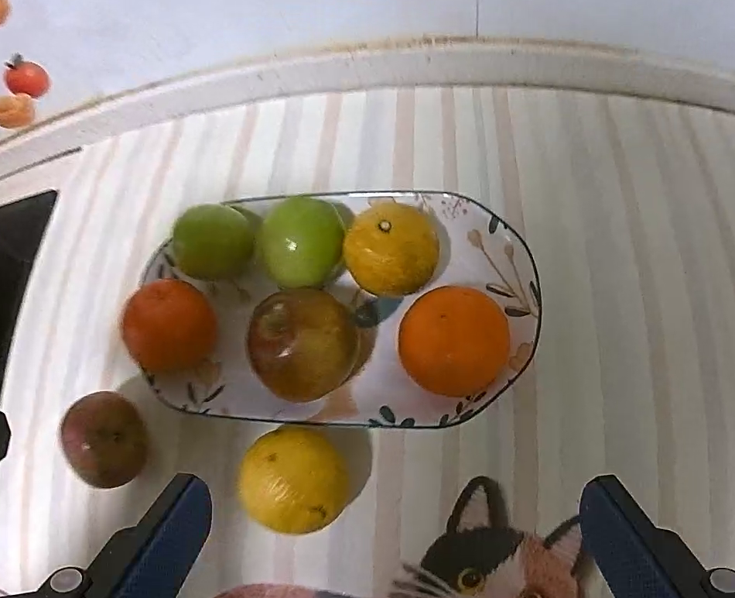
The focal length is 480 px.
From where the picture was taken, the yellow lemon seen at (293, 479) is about 227mm away.
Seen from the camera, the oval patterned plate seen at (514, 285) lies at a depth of 291mm.
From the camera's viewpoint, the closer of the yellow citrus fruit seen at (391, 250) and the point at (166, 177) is the yellow citrus fruit seen at (391, 250).
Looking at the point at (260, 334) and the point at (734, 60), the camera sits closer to the point at (260, 334).
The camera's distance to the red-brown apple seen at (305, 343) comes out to 251mm.
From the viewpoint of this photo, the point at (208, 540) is 274mm away.
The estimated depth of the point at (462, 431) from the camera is 279mm.
